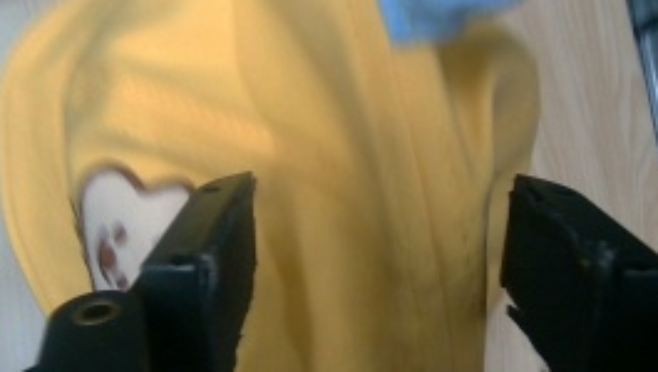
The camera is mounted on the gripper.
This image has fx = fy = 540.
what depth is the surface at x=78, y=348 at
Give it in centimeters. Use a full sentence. The depth of the surface at x=78, y=348 is 6.1 centimeters.
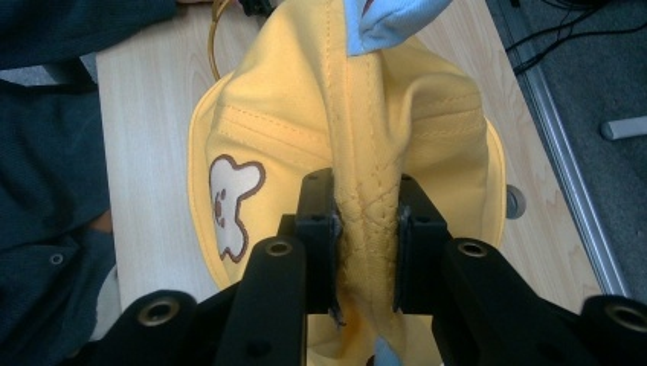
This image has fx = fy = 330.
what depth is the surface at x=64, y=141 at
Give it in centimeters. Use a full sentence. The depth of the surface at x=64, y=141 is 43.1 centimeters.
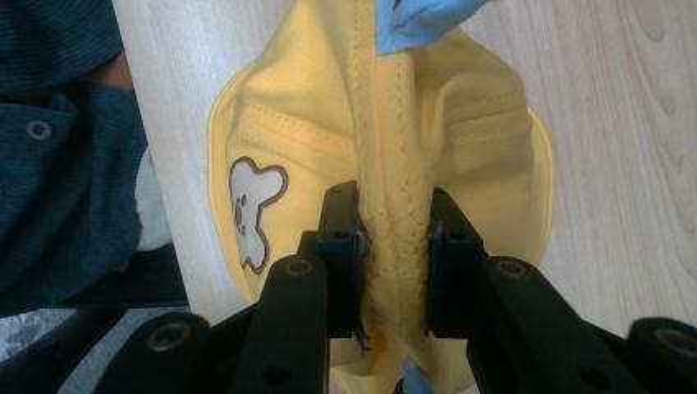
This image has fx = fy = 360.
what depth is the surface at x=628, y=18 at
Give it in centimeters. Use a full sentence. The depth of the surface at x=628, y=18 is 23.6 centimeters.
